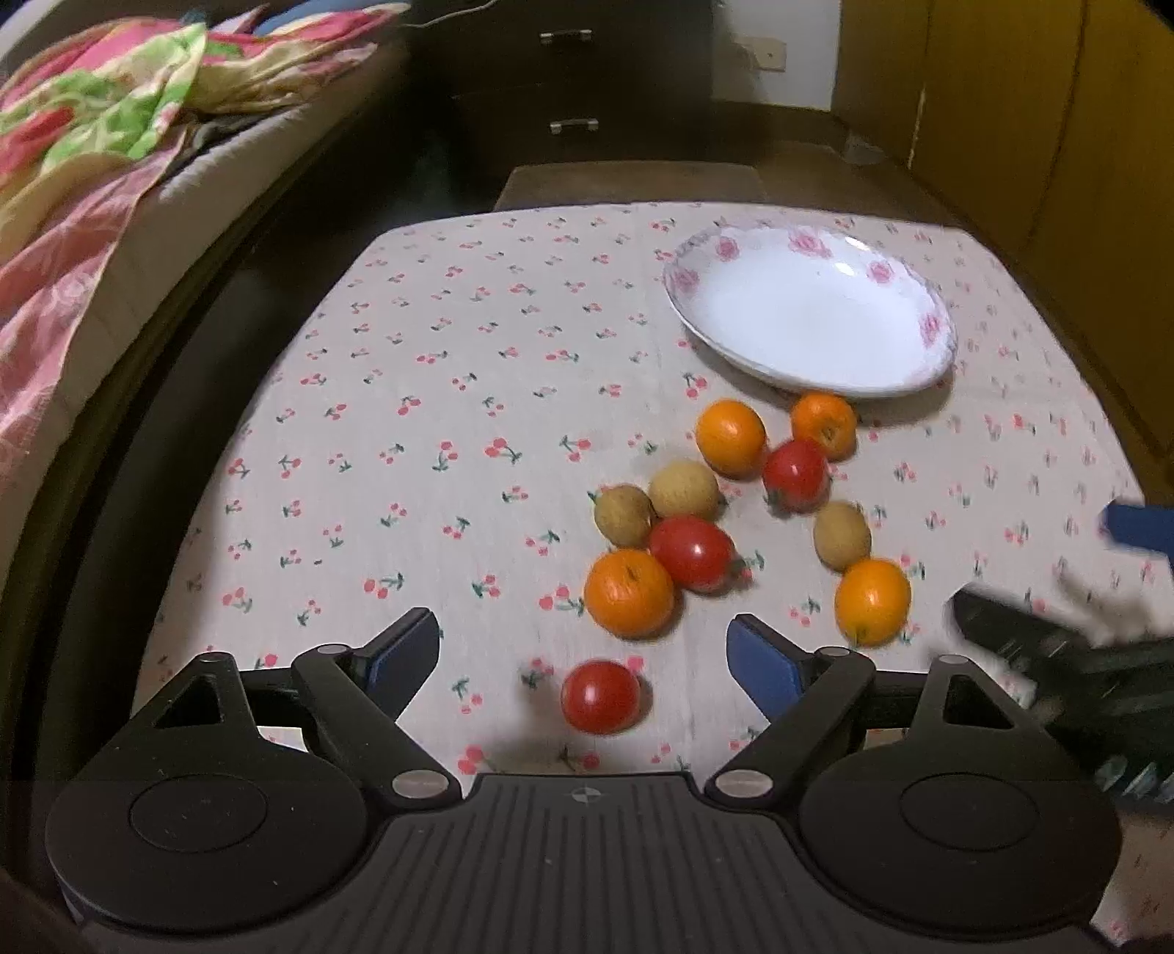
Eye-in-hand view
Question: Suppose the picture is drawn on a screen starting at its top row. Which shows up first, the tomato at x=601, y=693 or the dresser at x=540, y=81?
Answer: The dresser

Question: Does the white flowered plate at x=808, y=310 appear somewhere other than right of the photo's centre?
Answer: No

